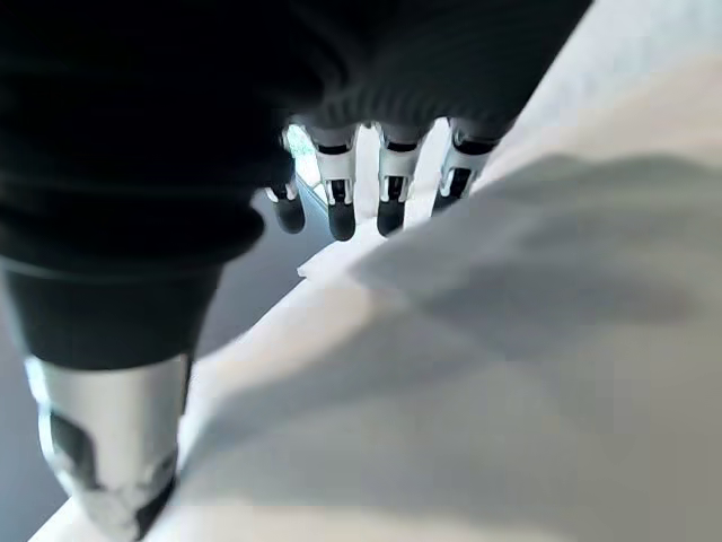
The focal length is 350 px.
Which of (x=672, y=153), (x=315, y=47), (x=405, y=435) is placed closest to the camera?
(x=315, y=47)

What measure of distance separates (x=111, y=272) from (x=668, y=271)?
0.12 m

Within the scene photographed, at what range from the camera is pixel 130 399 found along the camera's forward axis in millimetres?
64

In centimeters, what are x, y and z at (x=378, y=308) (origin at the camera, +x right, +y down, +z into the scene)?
(1.1, 0.6, 10.9)

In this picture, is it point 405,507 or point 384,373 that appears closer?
point 405,507

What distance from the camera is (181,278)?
0.186 ft

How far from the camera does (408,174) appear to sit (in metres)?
0.17

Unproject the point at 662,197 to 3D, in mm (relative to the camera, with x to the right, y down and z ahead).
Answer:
(95, -27, 105)

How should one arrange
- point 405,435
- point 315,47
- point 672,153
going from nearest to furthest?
point 315,47, point 405,435, point 672,153

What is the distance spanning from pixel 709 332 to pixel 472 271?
0.175ft

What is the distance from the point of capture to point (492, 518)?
0.201 ft

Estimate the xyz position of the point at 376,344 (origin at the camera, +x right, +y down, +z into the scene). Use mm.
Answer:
(9, 16, 99)

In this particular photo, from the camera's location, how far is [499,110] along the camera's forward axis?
0.284ft

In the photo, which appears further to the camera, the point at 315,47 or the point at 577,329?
the point at 577,329

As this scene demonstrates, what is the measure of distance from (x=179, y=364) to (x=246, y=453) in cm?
3.2

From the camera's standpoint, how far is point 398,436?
3.05 inches

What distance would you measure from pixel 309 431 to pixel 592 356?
0.215 ft

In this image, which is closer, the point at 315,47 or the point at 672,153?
the point at 315,47

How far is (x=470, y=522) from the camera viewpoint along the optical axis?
0.06 metres

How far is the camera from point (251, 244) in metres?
0.06

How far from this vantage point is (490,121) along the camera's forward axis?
0.10 metres

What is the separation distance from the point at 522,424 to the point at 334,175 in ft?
0.40
